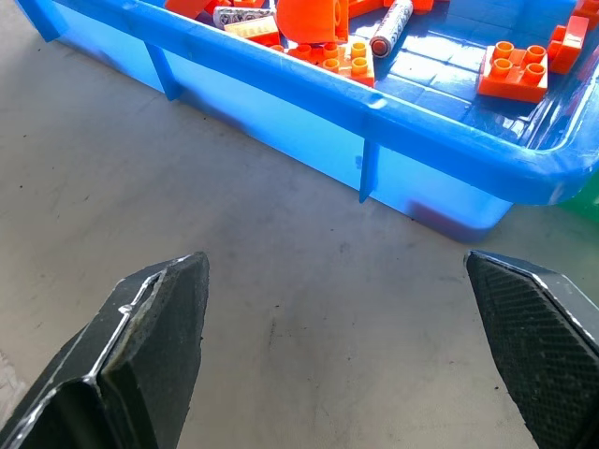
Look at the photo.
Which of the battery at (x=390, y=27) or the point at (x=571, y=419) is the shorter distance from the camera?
point at (x=571, y=419)
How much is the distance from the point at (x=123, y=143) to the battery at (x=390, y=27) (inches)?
6.6
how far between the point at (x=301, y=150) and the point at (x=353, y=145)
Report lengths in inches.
1.4
